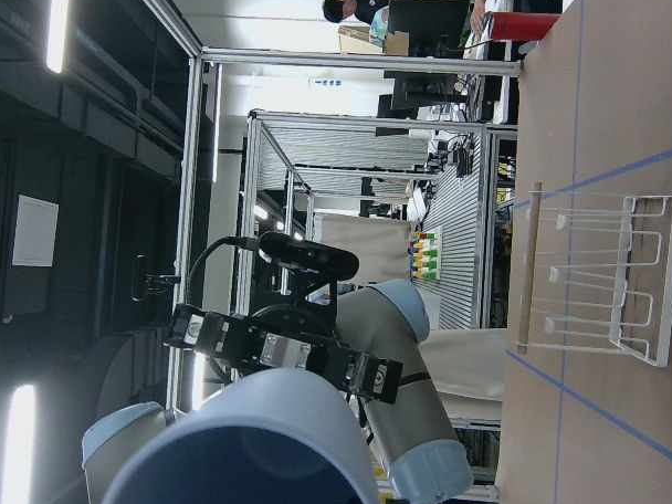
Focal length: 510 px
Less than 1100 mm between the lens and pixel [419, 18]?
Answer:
No
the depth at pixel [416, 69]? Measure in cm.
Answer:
Looks like 143 cm.
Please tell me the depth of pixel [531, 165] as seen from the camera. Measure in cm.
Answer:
Roughly 130 cm.
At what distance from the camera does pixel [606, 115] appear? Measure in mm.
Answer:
The depth is 894 mm.
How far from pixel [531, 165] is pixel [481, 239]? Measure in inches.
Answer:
Looks like 31 in.
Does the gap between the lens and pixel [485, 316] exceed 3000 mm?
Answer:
No
